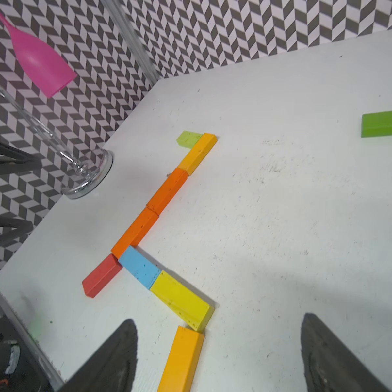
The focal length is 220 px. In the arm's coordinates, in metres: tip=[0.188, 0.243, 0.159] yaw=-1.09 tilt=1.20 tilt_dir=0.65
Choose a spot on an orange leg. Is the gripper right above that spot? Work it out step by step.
Orange leg: at (181, 359)
Going straight down, the gripper lands at: (271, 369)
Offset right in the picture ≈ -0.086 m
Offset up in the picture ≈ 0.009 m
Picture right, in the arm's axes = (cos(yaw), sin(yaw)) = (cos(-1.09), sin(-1.09)) = (0.462, -0.887)
Picture up, in the arm's axes = (-sin(yaw), cos(yaw)) = (0.887, 0.462)
Move = offset right × picture right + offset up × picture up = -0.086 × (0.462, -0.887) + 0.009 × (0.887, 0.462) = (-0.032, 0.080) m
Goal = tip + move = (0.188, 0.243) + (-0.032, 0.080) = (0.156, 0.323) m
Distance to move = √((-0.032)² + 0.080²) = 0.086 m
Lined up (within 0.02 m)? 0.086 ≥ 0.02, so no
